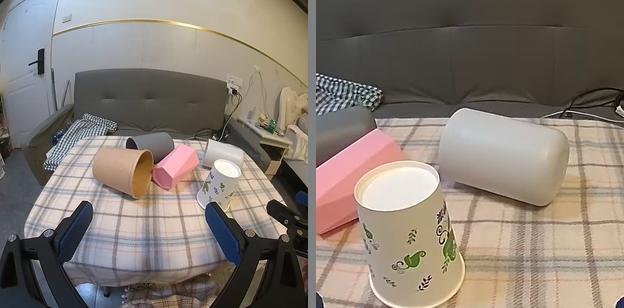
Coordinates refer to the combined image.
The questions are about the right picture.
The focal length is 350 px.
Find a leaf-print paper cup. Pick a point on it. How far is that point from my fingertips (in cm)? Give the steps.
Where the fingertips would meet: at (473, 288), depth ≈ 12.9 cm
Leaf-print paper cup: at (411, 234), depth ≈ 19.6 cm
Forward = object depth - fingertip depth = 19.6 - 12.9 = 6.7 cm
Right of the fingertips ≈ -3.5 cm
Down from the fingertips ≈ -1.2 cm
Distance = √(forward² + right² + down²) = √(6.7² + (-3.5)² + (-1.2)²) = 7.7 cm
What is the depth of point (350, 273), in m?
0.25
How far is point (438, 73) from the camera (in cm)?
98.6
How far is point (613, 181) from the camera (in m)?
0.33
